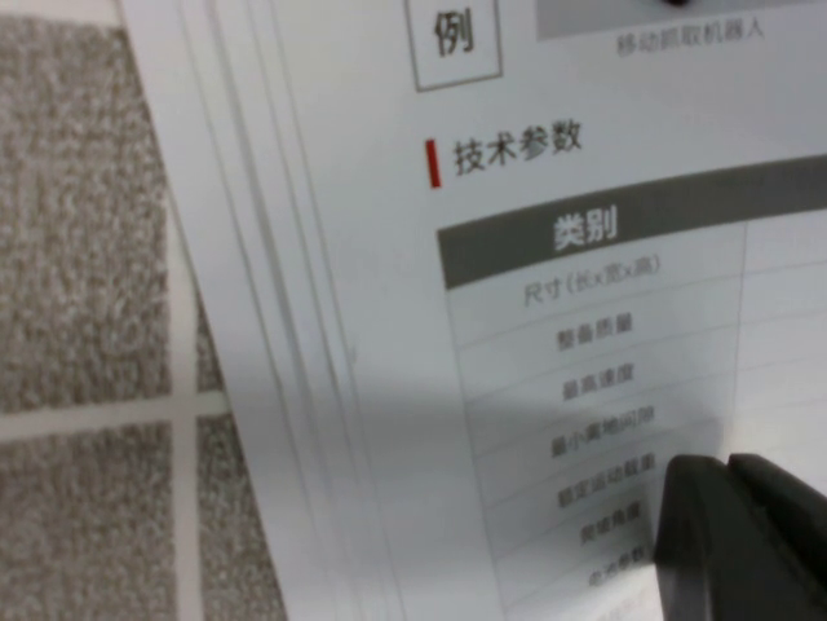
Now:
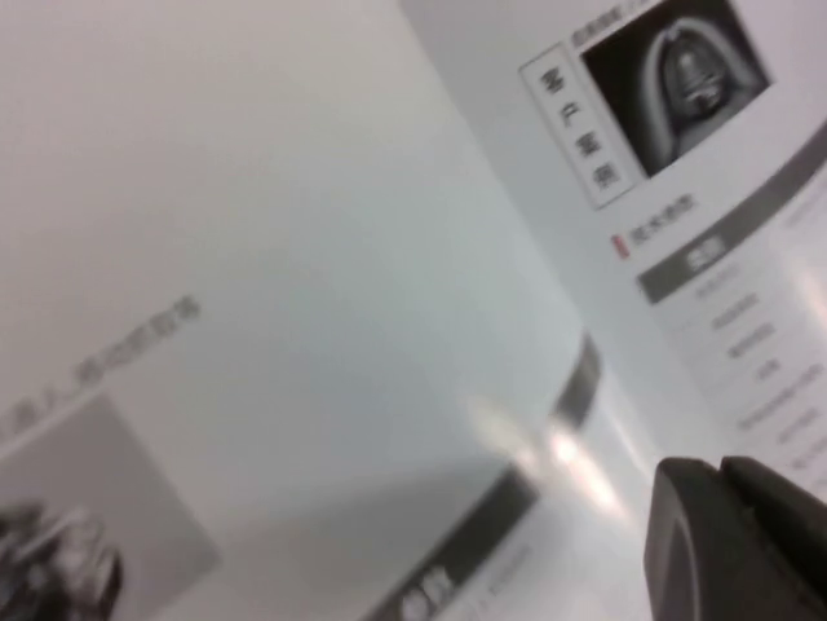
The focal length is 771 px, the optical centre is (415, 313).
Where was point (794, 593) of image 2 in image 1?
on the gripper
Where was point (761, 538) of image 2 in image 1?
on the gripper
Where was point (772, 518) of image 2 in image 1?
on the gripper
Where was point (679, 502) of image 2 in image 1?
on the gripper
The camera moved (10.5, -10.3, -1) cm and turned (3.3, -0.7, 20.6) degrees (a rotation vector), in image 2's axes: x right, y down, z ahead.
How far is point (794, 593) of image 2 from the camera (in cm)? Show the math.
In image 1: it moves with the camera, so can't triangulate
Depth ≈ 8.2 cm
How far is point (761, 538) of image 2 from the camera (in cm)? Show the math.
In image 1: it moves with the camera, so can't triangulate
Depth ≈ 8.9 cm
